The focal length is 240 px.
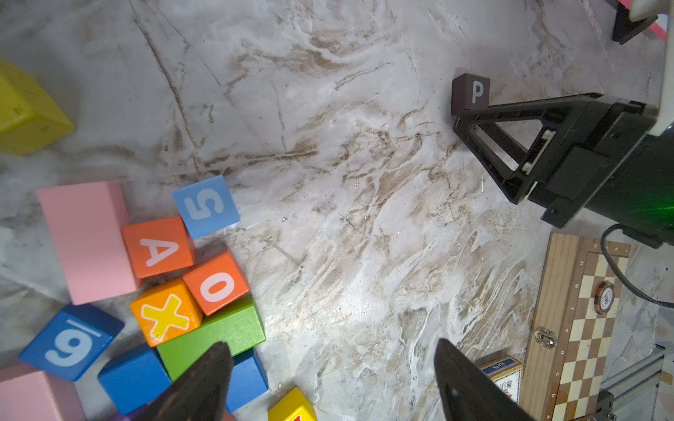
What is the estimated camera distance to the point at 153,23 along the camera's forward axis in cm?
13.8

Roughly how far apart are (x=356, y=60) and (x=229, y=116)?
0.343 feet

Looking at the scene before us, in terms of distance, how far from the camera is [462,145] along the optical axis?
0.756 feet

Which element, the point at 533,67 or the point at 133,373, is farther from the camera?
the point at 533,67

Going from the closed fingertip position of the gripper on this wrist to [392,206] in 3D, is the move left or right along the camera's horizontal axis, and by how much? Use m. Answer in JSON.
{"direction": "right", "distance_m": 0.052}

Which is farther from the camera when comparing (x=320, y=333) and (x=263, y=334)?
(x=320, y=333)

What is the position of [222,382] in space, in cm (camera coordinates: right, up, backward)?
(-4.1, -5.6, -8.7)

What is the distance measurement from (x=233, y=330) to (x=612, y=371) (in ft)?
2.020

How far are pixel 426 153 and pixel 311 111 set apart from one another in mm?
111

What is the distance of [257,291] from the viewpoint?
176 mm

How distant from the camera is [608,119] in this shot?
13.4 cm

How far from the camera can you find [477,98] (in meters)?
0.211

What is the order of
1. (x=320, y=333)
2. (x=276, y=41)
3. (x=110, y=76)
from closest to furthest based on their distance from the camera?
(x=110, y=76) → (x=276, y=41) → (x=320, y=333)

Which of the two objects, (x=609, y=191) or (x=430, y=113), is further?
(x=430, y=113)

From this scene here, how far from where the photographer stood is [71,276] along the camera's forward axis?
0.415ft

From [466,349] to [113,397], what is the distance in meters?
0.308

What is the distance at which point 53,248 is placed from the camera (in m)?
0.134

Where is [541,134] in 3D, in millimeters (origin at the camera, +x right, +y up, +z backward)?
(141, 53, -159)

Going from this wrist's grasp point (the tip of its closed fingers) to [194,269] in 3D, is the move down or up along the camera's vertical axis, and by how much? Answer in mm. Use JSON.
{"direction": "up", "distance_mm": 21}

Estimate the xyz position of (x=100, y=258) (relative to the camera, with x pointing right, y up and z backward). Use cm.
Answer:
(-12.8, -2.0, -13.0)

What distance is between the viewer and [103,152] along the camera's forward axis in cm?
13.6

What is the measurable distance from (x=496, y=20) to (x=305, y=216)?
257 millimetres

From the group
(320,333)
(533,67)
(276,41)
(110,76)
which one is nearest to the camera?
(110,76)

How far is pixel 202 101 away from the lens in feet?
0.493

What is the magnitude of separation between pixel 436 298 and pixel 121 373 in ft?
0.824

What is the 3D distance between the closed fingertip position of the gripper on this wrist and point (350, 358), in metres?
0.134

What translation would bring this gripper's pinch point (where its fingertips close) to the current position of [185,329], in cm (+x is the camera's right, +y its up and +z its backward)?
(-9.0, -1.2, -4.9)
